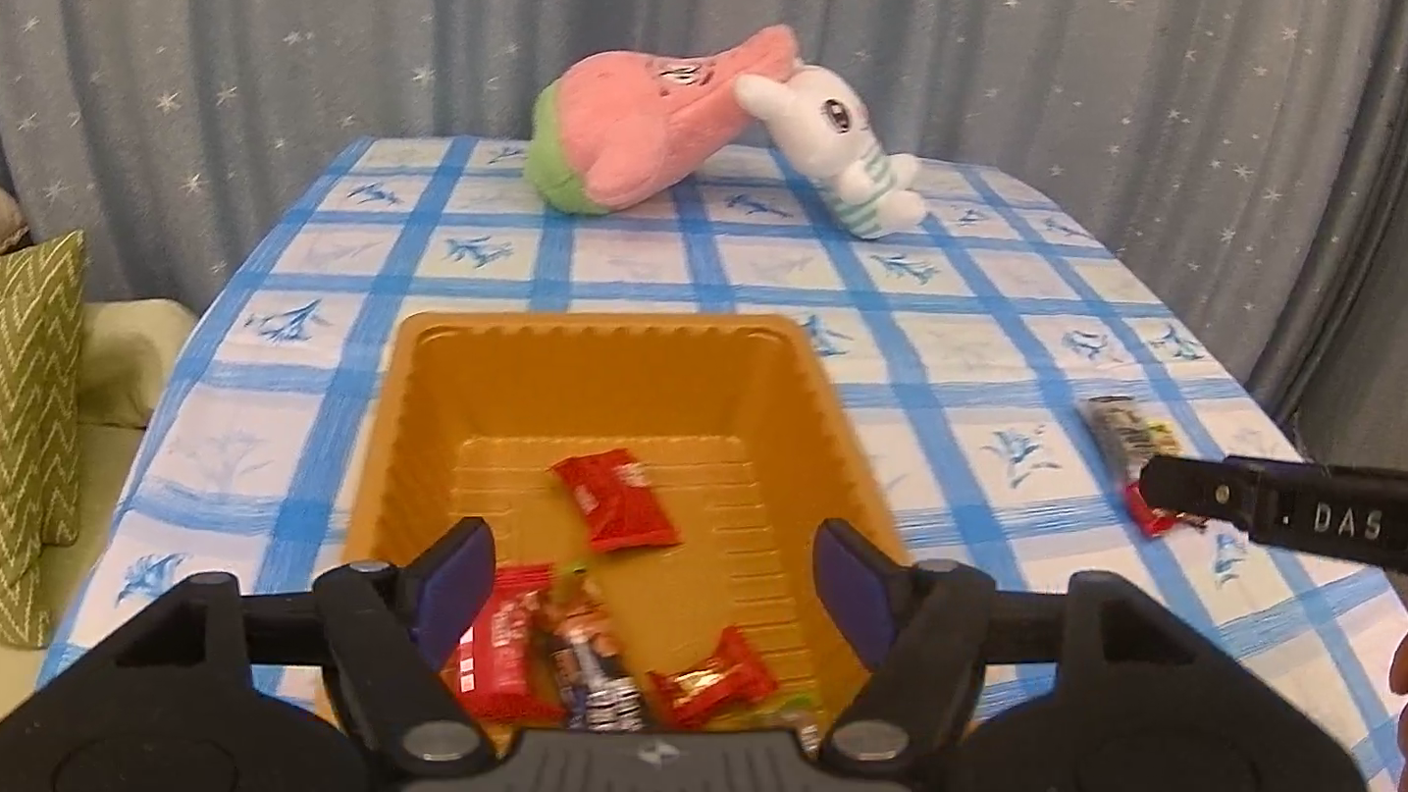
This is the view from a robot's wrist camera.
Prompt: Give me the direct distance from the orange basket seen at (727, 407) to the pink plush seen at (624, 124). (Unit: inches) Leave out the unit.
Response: 10.5

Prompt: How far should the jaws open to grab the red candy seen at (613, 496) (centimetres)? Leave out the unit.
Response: 3.4

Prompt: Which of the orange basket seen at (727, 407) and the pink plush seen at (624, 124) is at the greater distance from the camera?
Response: pink plush

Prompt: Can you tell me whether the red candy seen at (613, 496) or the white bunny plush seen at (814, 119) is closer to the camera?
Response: red candy

